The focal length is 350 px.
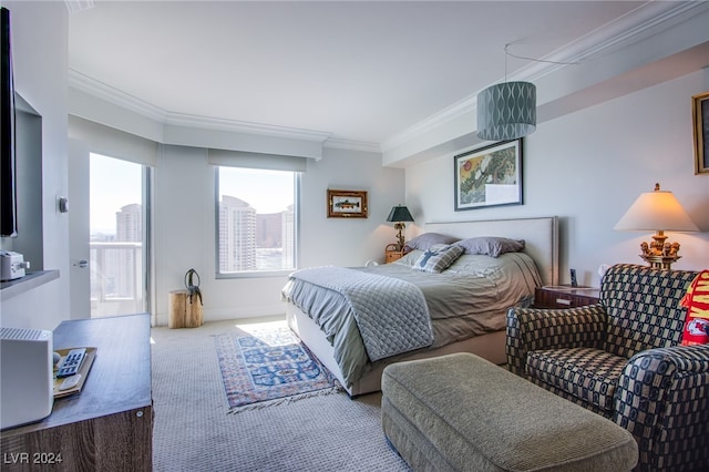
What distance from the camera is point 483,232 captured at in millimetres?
3961

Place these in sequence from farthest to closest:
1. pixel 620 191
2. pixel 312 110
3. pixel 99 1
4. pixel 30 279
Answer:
pixel 312 110
pixel 620 191
pixel 99 1
pixel 30 279

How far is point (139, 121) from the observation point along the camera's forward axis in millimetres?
3826

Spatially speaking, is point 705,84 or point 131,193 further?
point 131,193

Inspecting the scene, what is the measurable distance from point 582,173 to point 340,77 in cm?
226

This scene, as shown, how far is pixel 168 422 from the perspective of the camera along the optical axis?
2.13m

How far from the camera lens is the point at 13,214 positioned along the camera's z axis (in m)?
1.20

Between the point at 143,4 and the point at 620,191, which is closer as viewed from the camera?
the point at 143,4

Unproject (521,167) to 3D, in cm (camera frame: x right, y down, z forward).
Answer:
(170, -69, 358)

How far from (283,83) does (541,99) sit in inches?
88.8

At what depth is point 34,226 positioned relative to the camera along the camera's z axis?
1531mm

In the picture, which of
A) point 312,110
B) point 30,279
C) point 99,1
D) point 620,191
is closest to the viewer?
point 30,279

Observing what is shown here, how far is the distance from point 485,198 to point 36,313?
390 centimetres

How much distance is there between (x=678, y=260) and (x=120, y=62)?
444 cm

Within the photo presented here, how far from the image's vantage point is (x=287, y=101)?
12.1 ft

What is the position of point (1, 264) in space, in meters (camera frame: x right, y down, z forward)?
(-1.07, 0.09, 1.07)

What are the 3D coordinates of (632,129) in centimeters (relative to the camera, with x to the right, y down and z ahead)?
(210, -81, 266)

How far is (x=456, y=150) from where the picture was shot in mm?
4418

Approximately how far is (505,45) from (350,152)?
2995 mm

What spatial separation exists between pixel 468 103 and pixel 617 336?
2.51 m

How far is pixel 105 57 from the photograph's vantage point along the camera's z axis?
9.08 feet

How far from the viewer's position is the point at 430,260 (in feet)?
12.2
